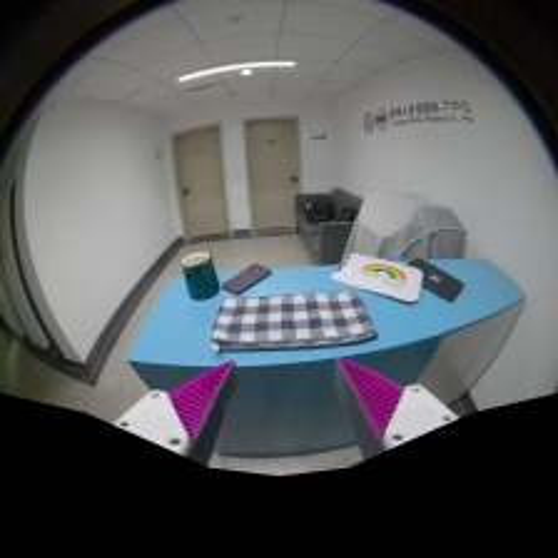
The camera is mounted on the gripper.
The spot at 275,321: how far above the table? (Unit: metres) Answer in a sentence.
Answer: Its height is 0.015 metres.
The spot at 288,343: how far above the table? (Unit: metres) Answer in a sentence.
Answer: It's 0.017 metres up.
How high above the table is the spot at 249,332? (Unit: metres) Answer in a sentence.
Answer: Its height is 0.017 metres.
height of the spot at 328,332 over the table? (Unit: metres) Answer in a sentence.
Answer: Its height is 0.020 metres.
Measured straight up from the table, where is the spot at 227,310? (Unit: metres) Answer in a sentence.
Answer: Its height is 0.017 metres.
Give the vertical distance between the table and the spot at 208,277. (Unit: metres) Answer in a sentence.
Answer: It's 0.060 metres up.
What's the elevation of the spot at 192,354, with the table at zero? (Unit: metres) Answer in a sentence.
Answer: It's 0.000 metres up.
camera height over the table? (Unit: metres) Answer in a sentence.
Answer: The camera is at 0.367 metres.
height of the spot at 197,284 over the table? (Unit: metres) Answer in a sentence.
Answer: It's 0.051 metres up.
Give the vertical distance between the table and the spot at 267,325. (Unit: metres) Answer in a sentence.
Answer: Its height is 0.016 metres.
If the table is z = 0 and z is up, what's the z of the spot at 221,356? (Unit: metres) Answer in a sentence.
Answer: Its height is 0.000 metres.
